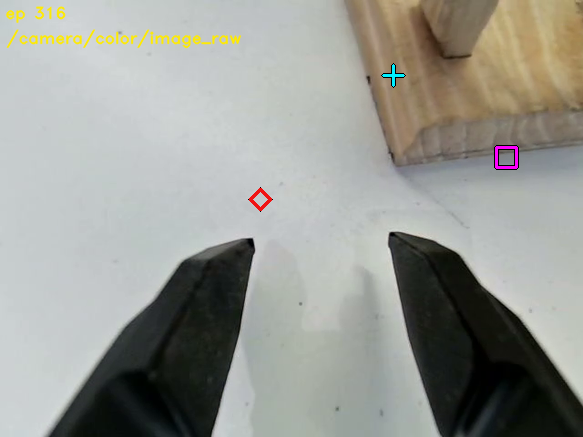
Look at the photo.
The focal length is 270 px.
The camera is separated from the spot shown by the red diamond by 128 mm.
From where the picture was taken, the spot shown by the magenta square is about 134 mm away.
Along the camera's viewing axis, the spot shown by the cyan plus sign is 121 mm out.
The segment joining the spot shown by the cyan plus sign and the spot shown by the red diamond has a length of 80 mm.
